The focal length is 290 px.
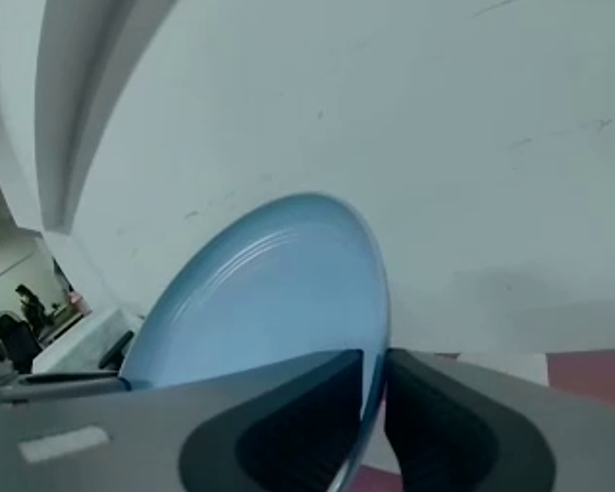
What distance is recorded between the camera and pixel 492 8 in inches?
6.96

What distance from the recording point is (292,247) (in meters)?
0.18

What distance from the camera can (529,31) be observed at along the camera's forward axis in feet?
0.56

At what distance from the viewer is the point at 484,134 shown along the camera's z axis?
9.69 inches

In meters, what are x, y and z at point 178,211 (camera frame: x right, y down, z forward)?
(-0.322, -0.080, 0.717)

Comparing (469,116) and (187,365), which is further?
(469,116)

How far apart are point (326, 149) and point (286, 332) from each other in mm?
275

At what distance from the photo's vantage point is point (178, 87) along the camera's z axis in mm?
485

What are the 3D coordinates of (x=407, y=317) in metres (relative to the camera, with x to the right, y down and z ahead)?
(0.161, 0.121, 0.457)

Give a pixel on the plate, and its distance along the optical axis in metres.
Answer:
[261,300], 0.182 metres

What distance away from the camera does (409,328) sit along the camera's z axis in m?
0.47

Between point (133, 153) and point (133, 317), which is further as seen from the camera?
point (133, 317)

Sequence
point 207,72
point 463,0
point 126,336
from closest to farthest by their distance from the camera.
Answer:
point 463,0 → point 207,72 → point 126,336

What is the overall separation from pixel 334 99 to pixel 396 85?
0.08 m

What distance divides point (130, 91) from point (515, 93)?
0.75 meters

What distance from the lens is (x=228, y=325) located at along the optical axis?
195mm

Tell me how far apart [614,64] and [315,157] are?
364mm

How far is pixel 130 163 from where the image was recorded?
75.9 cm
